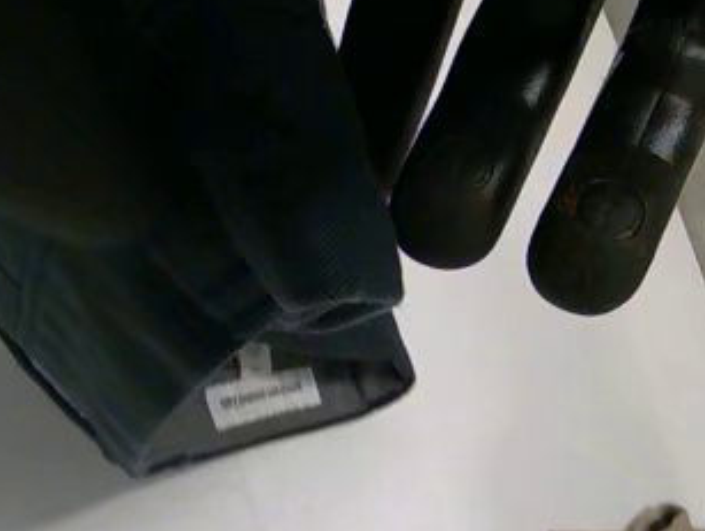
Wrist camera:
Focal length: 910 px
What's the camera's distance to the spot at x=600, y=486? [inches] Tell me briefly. It's roughly 21.6 inches from the lens.
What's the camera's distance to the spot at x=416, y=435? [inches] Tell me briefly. It's roughly 17.4 inches from the lens.
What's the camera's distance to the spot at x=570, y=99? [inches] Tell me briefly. It's roughly 27.0 inches from the lens.
